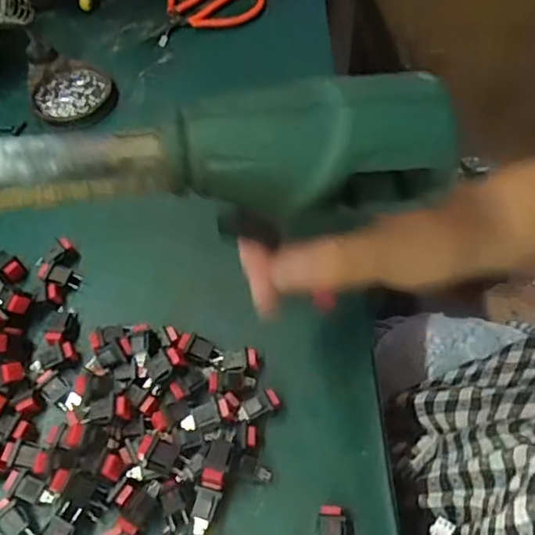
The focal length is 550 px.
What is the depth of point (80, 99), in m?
0.431
